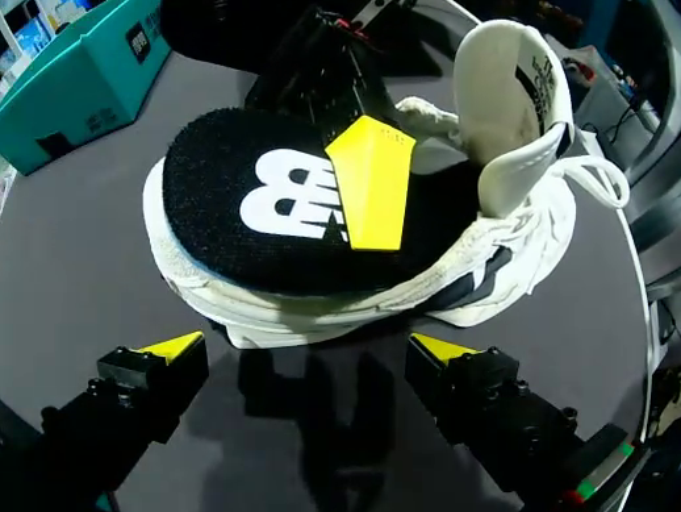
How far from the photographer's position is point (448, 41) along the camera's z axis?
324 mm

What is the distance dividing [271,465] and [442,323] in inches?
6.11

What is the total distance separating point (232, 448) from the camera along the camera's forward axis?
0.489 ft

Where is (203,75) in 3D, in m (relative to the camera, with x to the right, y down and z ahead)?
(-0.177, -0.236, 0.276)

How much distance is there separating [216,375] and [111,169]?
25.7cm

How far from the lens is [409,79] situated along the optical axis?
273mm

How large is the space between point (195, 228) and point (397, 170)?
6.2cm

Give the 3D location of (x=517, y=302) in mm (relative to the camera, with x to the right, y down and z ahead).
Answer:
(142, 39, 189)

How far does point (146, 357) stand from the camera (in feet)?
0.23

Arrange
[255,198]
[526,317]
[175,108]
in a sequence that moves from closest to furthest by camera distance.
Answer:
[255,198] → [526,317] → [175,108]

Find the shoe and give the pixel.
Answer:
(500, 253)

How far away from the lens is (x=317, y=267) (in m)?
0.07

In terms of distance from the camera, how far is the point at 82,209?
0.21 metres

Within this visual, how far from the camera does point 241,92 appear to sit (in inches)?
10.22

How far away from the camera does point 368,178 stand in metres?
0.08

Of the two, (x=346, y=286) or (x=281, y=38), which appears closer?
(x=346, y=286)

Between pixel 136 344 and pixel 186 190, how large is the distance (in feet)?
0.61

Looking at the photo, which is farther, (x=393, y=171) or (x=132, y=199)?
(x=132, y=199)
